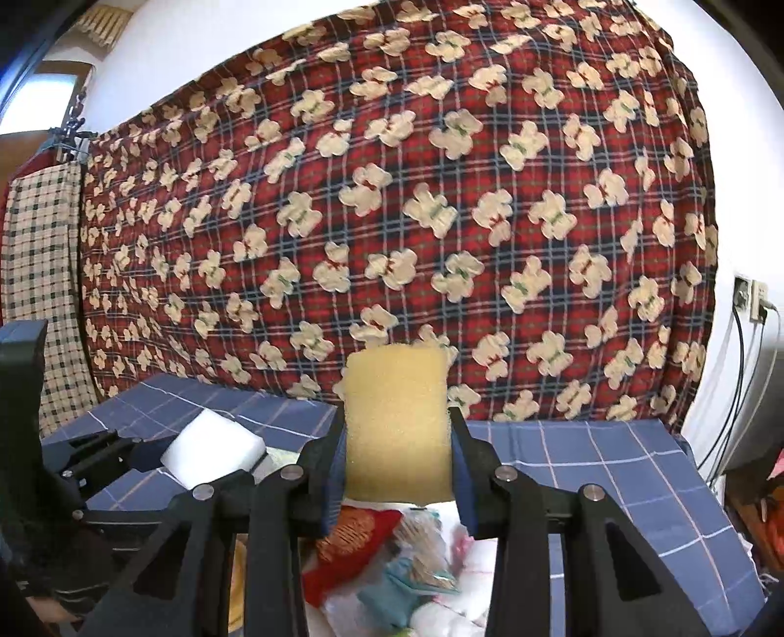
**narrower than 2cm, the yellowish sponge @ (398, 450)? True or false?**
false

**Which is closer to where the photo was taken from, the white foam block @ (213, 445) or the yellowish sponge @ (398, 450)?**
the yellowish sponge

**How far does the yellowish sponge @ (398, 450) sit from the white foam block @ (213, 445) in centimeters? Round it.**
12cm

